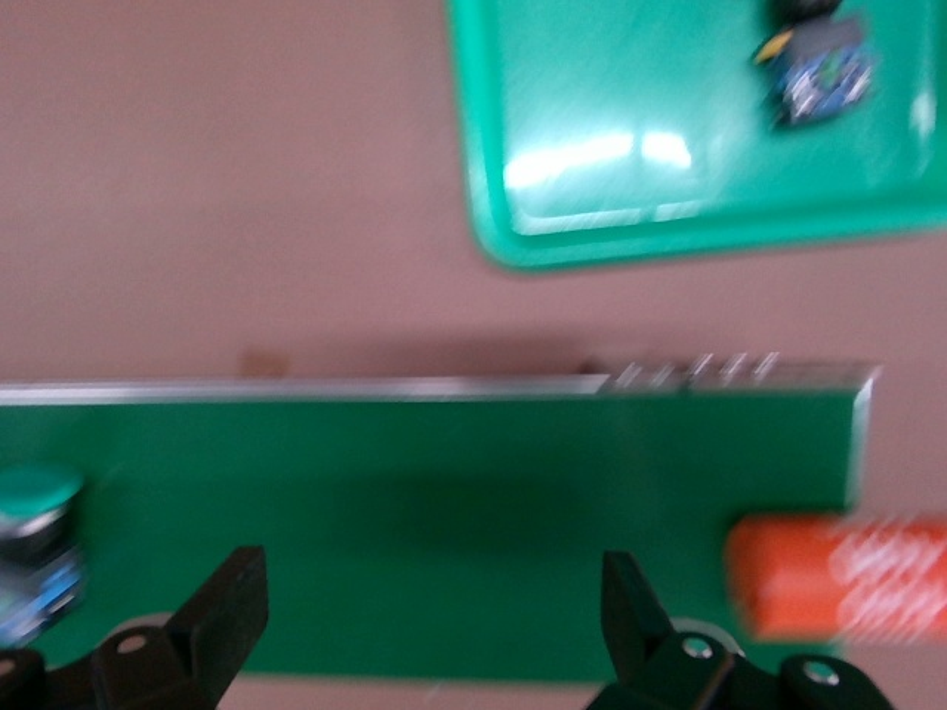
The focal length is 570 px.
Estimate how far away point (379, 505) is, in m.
0.27
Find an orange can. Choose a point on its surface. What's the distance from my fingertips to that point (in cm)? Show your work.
Where the fingertips would meet: pixel (439, 565), depth ≈ 16.4 cm
Orange can: pixel (836, 577), depth ≈ 23.0 cm
Ahead = object depth - fingertip depth = 23.0 - 16.4 = 6.6 cm
Right of the fingertips ≈ 15.7 cm
Down from the fingertips ≈ 3.0 cm
Total distance = sqrt(ahead^2 + right^2 + down^2) = sqrt(6.6^2 + 15.7^2 + 3.0^2) = 17.3 cm
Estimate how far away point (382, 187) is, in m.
0.31
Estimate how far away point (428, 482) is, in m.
0.26
